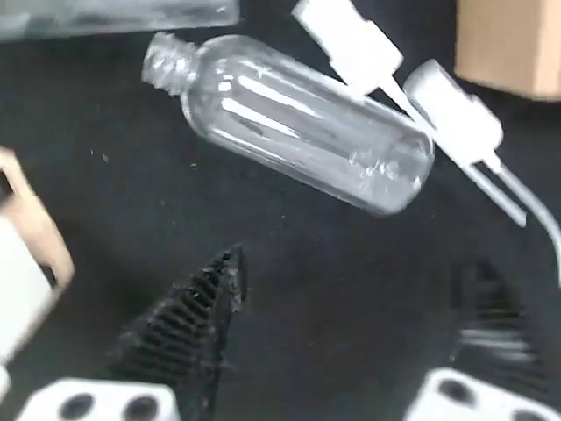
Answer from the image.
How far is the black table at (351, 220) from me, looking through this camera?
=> 21 cm
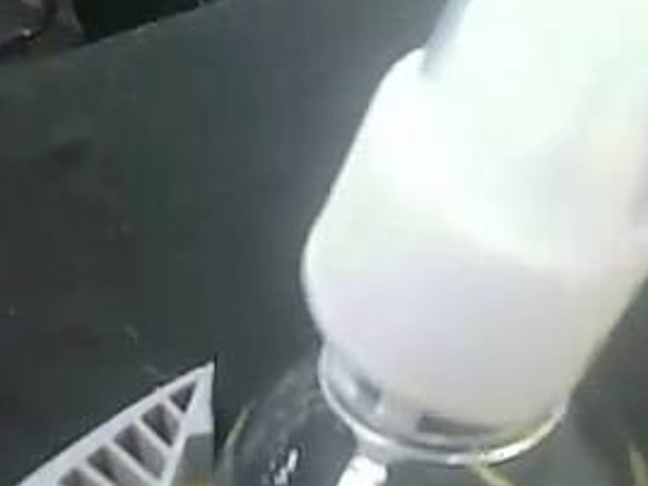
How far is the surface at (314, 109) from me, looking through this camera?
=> 38 cm
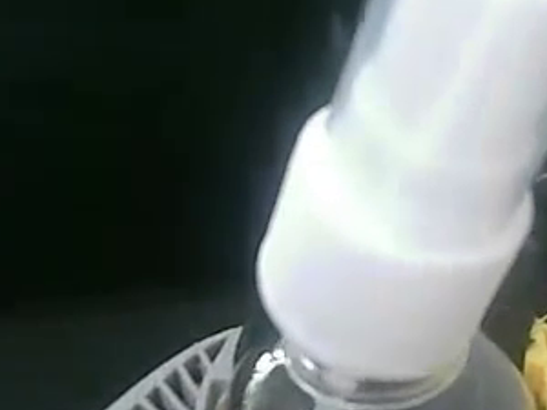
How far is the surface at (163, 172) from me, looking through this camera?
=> 49 cm
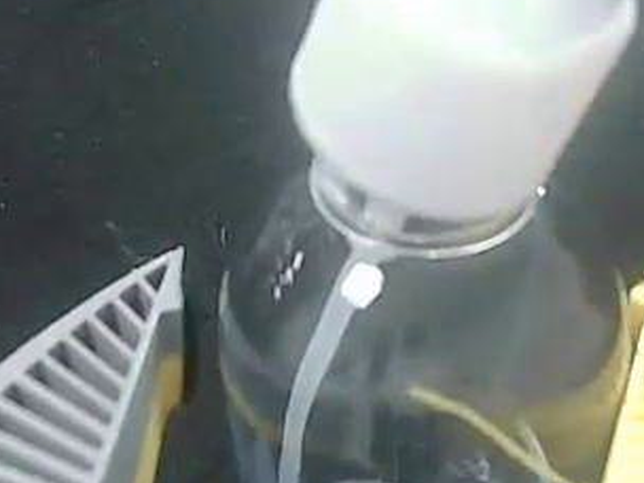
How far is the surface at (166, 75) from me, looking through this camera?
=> 31 cm
